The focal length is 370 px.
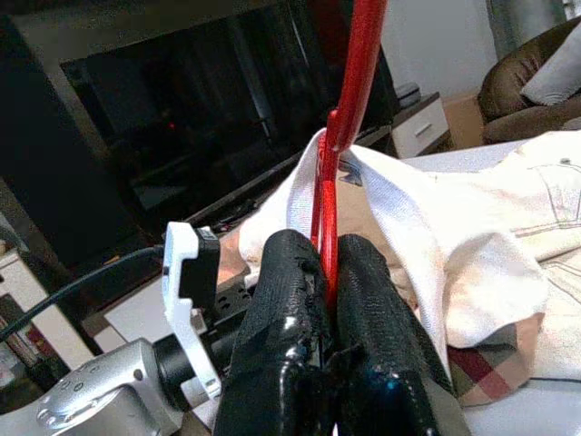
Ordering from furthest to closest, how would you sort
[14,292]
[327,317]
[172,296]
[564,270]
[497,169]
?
1. [14,292]
2. [497,169]
3. [564,270]
4. [172,296]
5. [327,317]

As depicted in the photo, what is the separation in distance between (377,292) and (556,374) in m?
0.247

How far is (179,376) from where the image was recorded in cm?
23.2

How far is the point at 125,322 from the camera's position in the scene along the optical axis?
69.3 cm

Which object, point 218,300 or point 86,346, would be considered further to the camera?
point 86,346

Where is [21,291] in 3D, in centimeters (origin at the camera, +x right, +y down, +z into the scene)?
(-70.1, 19.8, 93.5)

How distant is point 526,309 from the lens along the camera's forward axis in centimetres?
23.4

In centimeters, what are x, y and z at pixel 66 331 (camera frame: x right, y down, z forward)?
(-58.8, 30.7, 94.4)

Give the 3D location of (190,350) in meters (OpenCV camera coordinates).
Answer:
(-0.064, 0.086, 0.229)

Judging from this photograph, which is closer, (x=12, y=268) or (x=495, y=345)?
(x=495, y=345)

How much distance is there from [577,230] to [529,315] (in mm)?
165

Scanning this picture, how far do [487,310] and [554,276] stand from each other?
12.5cm

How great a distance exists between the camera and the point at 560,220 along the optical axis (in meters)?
0.356

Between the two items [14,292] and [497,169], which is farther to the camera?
[14,292]

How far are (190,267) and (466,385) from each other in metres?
0.204

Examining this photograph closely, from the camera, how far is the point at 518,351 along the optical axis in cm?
24.6

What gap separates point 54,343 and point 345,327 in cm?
110.9

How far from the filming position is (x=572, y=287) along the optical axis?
0.971 ft

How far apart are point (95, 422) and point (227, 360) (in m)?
0.079

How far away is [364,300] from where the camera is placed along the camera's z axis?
0.227 feet

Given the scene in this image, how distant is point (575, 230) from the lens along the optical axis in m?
0.342

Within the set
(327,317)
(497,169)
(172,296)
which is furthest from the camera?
(497,169)

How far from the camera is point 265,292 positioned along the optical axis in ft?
0.232
